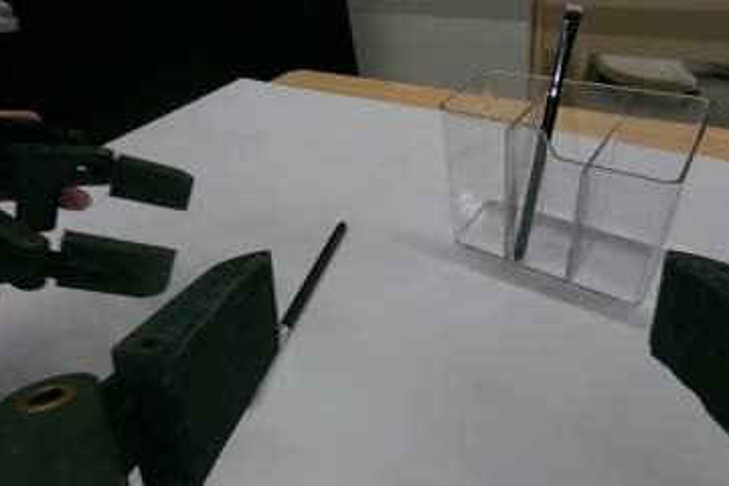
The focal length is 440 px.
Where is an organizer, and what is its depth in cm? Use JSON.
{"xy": [620, 146], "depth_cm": 25.5}
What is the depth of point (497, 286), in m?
0.276
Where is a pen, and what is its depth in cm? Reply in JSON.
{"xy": [543, 148], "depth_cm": 22.2}
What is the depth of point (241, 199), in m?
0.385
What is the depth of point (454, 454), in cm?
20.1
